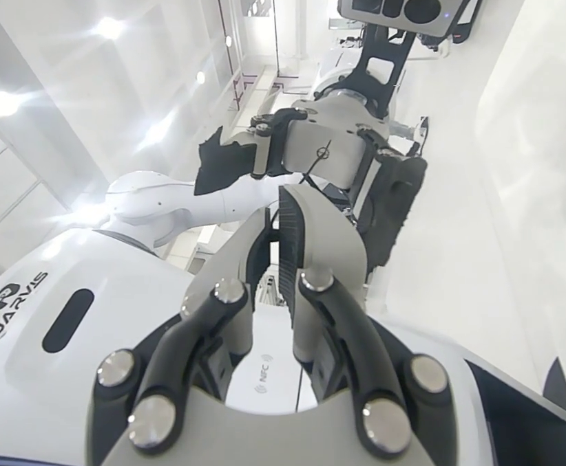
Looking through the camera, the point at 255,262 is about 10.1 centimetres away.
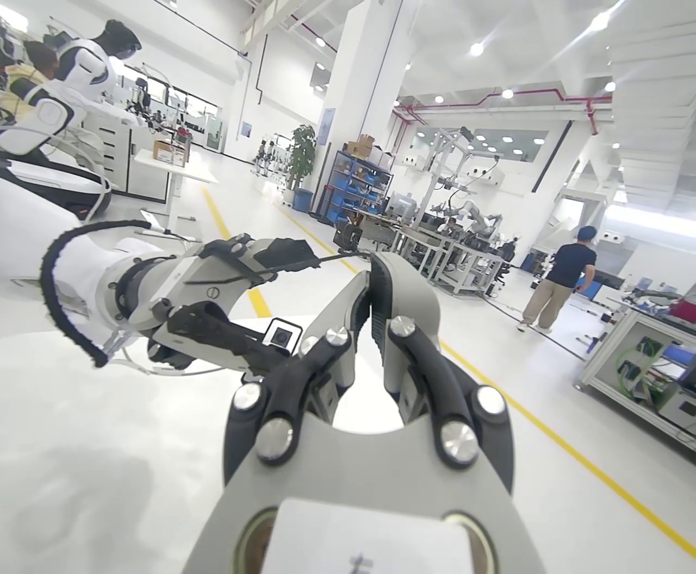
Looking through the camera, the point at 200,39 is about 546.1 centimetres away.
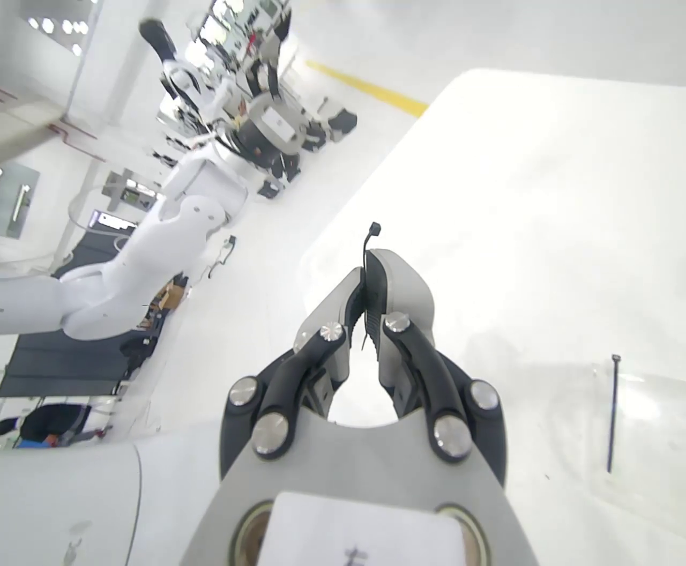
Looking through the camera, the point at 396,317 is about 8.9 centimetres away.
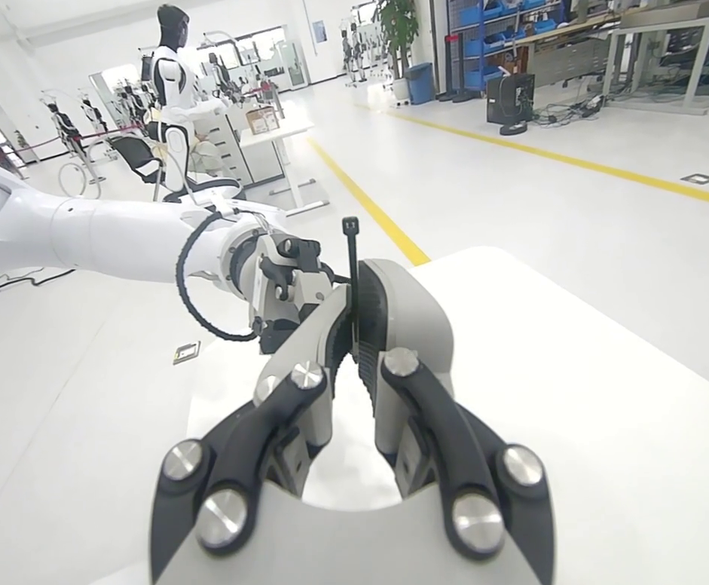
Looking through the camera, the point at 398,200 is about 260.8 centimetres away.
